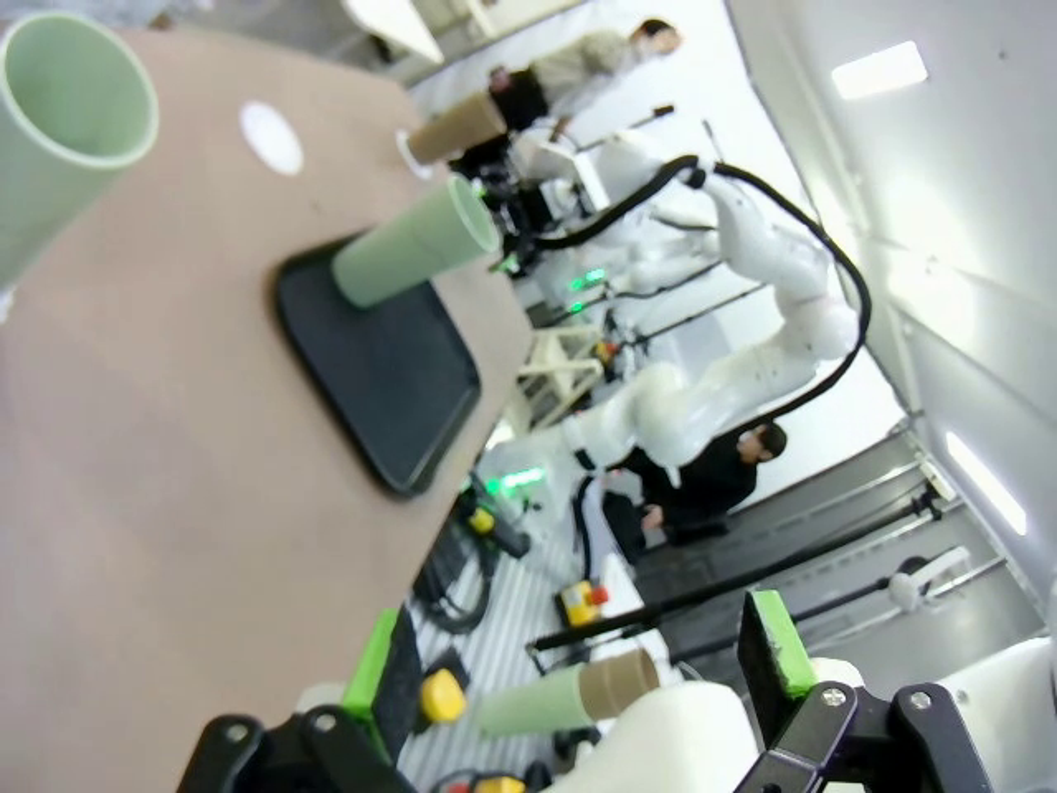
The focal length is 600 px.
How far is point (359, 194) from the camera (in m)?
0.73
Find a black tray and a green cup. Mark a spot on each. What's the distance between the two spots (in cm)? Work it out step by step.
Black tray: pixel (390, 367), depth ≈ 64.4 cm
Green cup: pixel (446, 232), depth ≈ 55.1 cm
Gap in the image plane ≈ 14.4 cm
Depth gap = 64.4 - 55.1 = 9.3 cm
Distance = √(gap in the image plane² + depth gap²) = √(14.4² + 9.3²) = 17.1 cm
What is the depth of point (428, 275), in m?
0.60
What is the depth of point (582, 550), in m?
1.40
